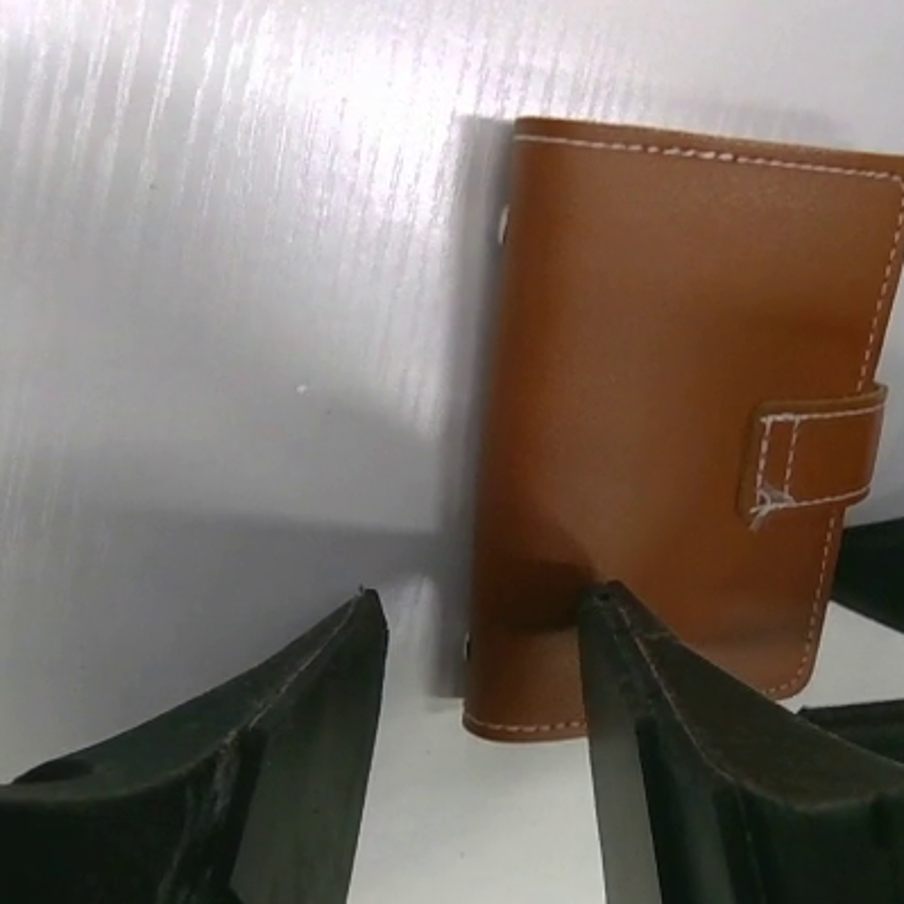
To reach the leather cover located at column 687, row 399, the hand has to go right.
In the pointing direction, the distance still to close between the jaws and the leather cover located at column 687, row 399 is 2.3 cm.
